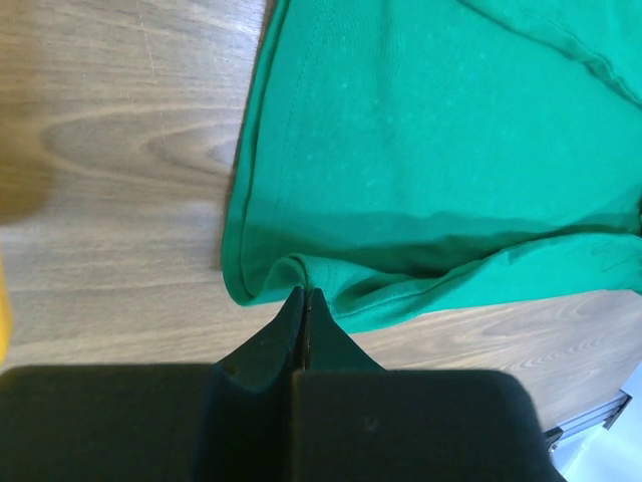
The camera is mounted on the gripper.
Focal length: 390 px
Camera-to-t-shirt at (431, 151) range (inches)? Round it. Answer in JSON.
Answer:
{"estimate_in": 8}
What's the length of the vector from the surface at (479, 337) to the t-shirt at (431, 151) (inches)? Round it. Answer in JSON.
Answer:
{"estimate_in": 8}
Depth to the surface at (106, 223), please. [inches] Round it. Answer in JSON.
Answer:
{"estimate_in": 6}
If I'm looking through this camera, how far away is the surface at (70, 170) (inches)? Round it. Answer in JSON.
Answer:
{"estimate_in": 6}
